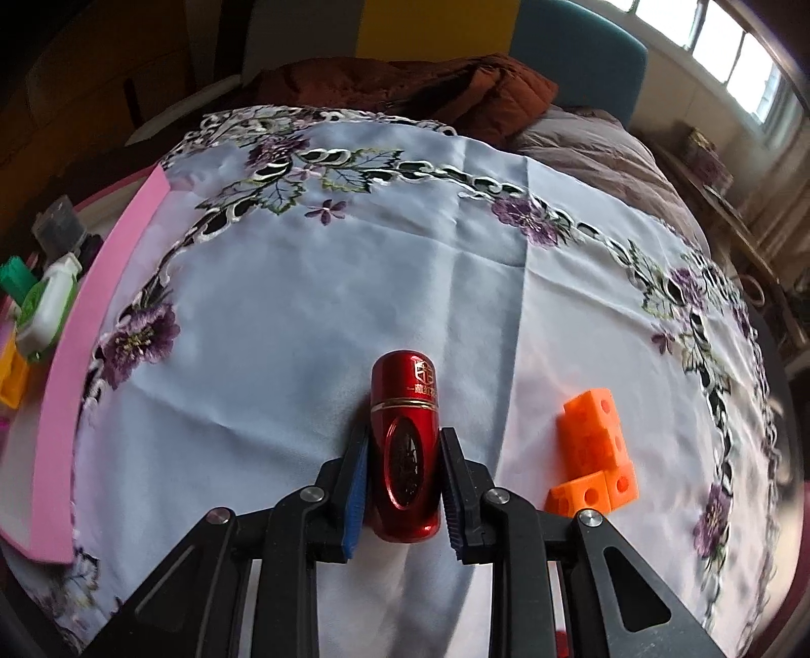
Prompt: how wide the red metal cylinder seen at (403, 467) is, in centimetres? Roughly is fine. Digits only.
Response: 2

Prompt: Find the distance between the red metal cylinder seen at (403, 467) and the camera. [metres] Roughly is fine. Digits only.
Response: 0.10

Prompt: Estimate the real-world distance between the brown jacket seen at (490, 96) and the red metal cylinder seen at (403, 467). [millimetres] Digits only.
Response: 546

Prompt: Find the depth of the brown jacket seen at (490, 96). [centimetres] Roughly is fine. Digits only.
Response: 36

